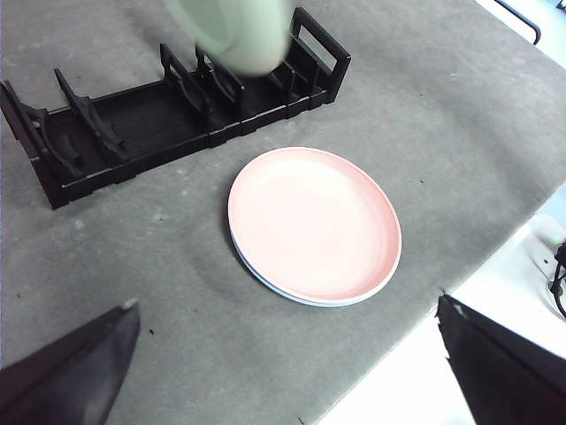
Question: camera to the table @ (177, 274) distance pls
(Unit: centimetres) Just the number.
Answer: 41.1

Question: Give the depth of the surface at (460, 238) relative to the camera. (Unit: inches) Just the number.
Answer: 20.5

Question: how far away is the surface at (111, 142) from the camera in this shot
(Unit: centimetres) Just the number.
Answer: 45.7

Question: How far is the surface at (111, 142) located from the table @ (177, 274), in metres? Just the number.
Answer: 0.173

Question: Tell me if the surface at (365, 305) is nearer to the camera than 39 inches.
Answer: Yes.

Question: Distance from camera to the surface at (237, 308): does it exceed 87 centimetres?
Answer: No.

